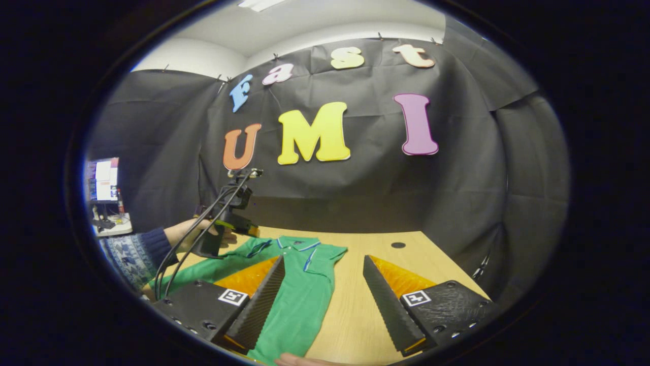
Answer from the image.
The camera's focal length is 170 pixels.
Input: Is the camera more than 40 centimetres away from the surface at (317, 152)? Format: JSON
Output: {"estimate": true}
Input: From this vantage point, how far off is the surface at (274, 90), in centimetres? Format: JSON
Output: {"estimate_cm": 80.5}
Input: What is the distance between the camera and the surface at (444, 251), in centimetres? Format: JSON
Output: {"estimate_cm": 52.4}
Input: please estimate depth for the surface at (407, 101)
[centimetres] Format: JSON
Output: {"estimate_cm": 52.3}
